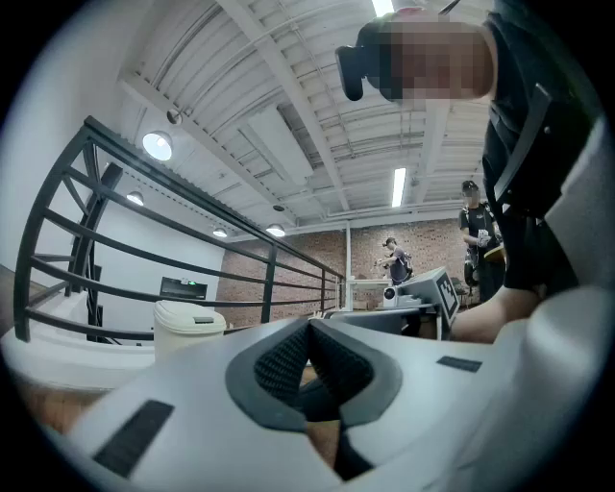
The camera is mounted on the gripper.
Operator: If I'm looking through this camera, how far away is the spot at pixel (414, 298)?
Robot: Its depth is about 16.4 cm.
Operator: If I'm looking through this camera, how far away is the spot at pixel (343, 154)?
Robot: Its depth is about 293.6 cm.
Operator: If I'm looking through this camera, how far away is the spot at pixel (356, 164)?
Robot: Its depth is about 317.6 cm.
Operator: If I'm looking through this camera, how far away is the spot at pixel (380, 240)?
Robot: Its depth is about 443.7 cm.
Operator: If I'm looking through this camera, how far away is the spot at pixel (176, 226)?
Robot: Its depth is about 64.7 cm.
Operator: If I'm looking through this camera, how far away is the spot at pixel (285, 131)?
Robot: Its depth is about 214.9 cm.
